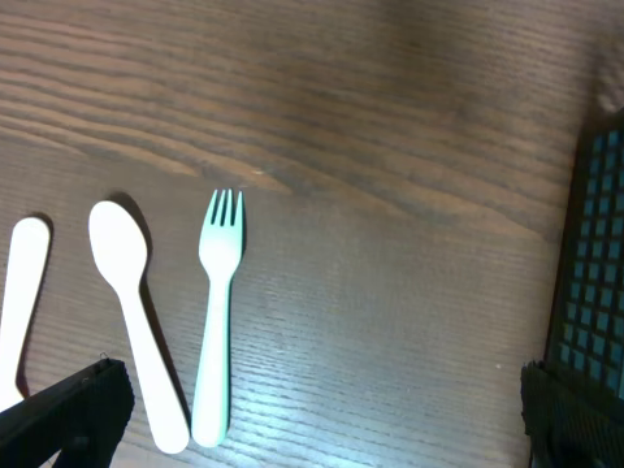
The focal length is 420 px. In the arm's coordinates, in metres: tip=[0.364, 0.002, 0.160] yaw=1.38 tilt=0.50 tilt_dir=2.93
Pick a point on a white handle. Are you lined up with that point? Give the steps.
White handle: at (209, 414)
Going straight down, the gripper lands at: (317, 299)
Offset right in the image ≈ -0.066 m
Offset up in the image ≈ -0.071 m
Image right, in the arm's axes = (cos(yaw), sin(yaw)) = (cos(1.38), sin(1.38)) = (0.190, 0.982)
Image up, in the arm's axes = (-sin(yaw), cos(yaw)) = (-0.982, 0.190)
Move = offset right * image right + offset up * image up = -0.066 * (0.190, 0.982) + (-0.071) * (-0.982, 0.190) = (0.057, -0.078) m
New position = tip + move = (0.364, 0.002) + (0.057, -0.078) = (0.421, -0.076) m
Distance to move = sqrt(0.057^2 + (-0.078)^2) = 0.097 m
Lined up (within 0.02 m)? 0.097 >= 0.02, so no
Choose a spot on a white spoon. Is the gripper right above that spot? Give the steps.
White spoon: at (117, 239)
Going straight down, the gripper lands at: (317, 299)
Offset right in the image ≈ -0.124 m
Offset up in the image ≈ 0.036 m
Image right, in the arm's axes = (cos(yaw), sin(yaw)) = (cos(1.38), sin(1.38)) = (0.190, 0.982)
Image up, in the arm's axes = (-sin(yaw), cos(yaw)) = (-0.982, 0.190)
Move = offset right * image right + offset up * image up = -0.124 * (0.190, 0.982) + 0.036 * (-0.982, 0.190) = (-0.059, -0.115) m
New position = tip + move = (0.364, 0.002) + (-0.059, -0.115) = (0.305, -0.113) m
Distance to move = sqrt((-0.059)^2 + (-0.115)^2) = 0.129 m
Lined up (within 0.02 m)? 0.129 >= 0.02, so no
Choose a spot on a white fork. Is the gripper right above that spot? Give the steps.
White fork: at (221, 235)
Going straight down, the gripper lands at: (317, 299)
Offset right in the image ≈ -0.059 m
Offset up in the image ≈ 0.040 m
Image right, in the arm's axes = (cos(yaw), sin(yaw)) = (cos(1.38), sin(1.38)) = (0.190, 0.982)
Image up, in the arm's axes = (-sin(yaw), cos(yaw)) = (-0.982, 0.190)
Move = offset right * image right + offset up * image up = -0.059 * (0.190, 0.982) + 0.040 * (-0.982, 0.190) = (-0.050, -0.050) m
New position = tip + move = (0.364, 0.002) + (-0.050, -0.050) = (0.314, -0.048) m
Distance to move = sqrt((-0.050)^2 + (-0.050)^2) = 0.071 m
Lined up (within 0.02 m)? 0.071 >= 0.02, so no
